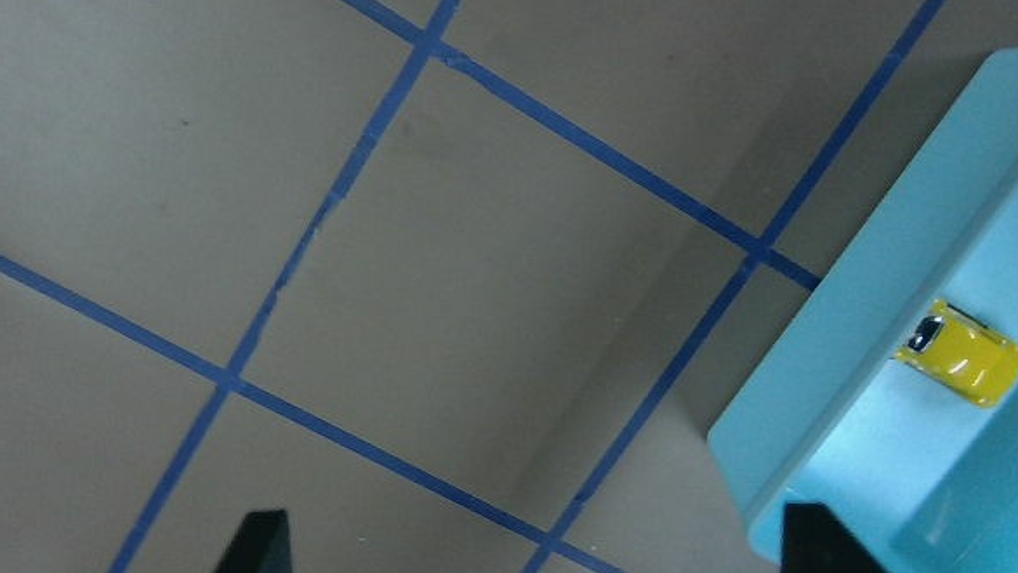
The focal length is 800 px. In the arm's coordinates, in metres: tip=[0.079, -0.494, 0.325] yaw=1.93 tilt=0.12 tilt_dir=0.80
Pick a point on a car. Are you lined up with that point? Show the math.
Car: at (951, 346)
Going straight down, the gripper lands at: (463, 218)
Error right in the image ~ 0.291 m
Error up in the image ~ -0.078 m
Image right, in the arm's axes = (cos(yaw), sin(yaw)) = (cos(1.93), sin(1.93)) = (-0.352, 0.936)
Image up, in the arm's axes = (-sin(yaw), cos(yaw)) = (-0.936, -0.352)
Move = error right * image right + error up * image up = 0.291 * (-0.352, 0.936) + (-0.078) * (-0.936, -0.352) = (-0.029, 0.300) m
New position = tip + move = (0.079, -0.494) + (-0.029, 0.300) = (0.050, -0.194) m
Distance to move = sqrt((-0.029)**2 + 0.300**2) = 0.301 m
Lined up (within 0.02 m)? 0.301 >= 0.02, so no
